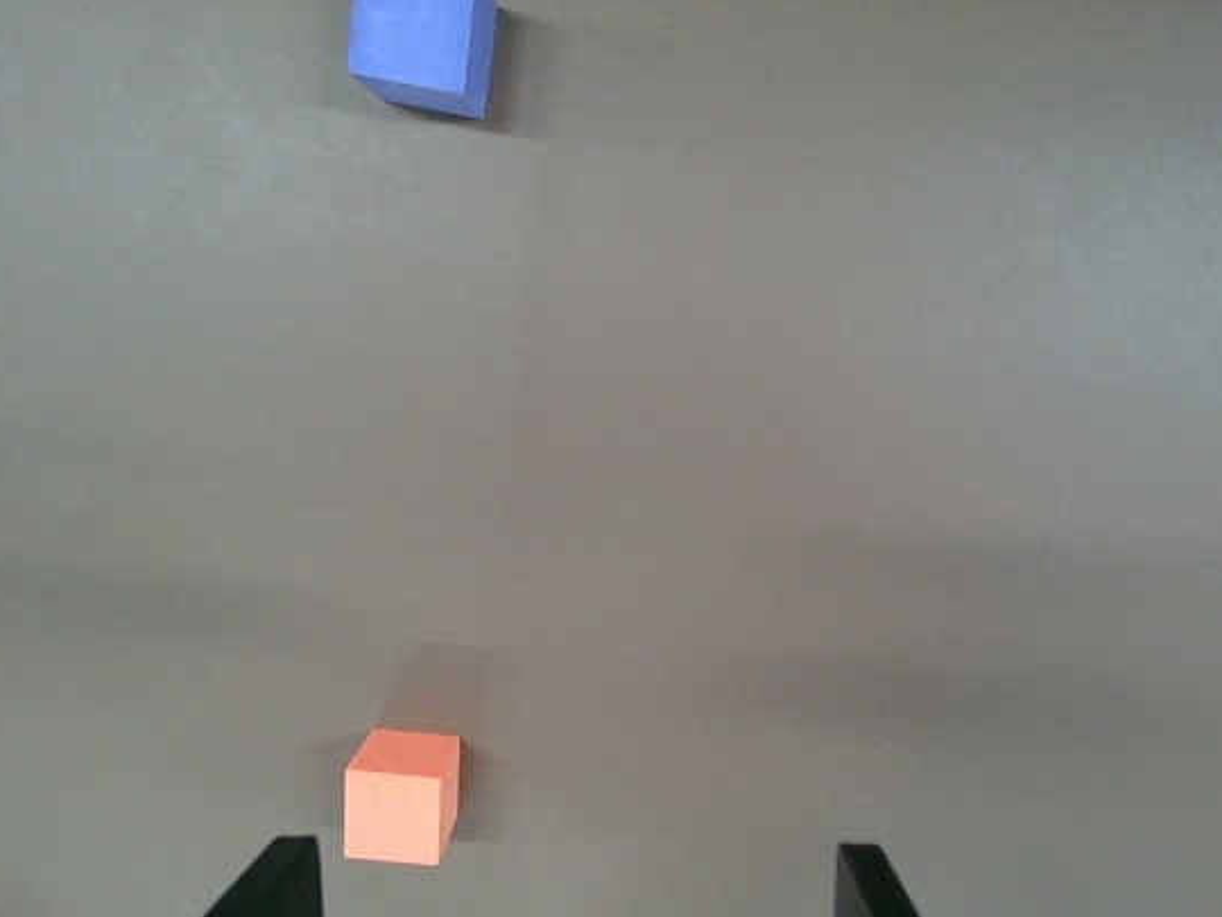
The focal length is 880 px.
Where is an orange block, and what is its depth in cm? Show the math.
Pixel: (399, 773)
Opposite edges: (396, 862), (406, 731)
Span in pixels = √((406 − 396)² + (862 − 731)²) = 131 px
Real span ≈ 8.3 cm
Distance = focal length × real span / span in pixels = 880 × 8.3 / 131 = 55.8 cm
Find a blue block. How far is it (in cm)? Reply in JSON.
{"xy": [419, 48], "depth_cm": 43.5}
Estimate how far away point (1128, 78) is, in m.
0.496
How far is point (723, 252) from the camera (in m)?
0.519
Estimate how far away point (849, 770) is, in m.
0.604
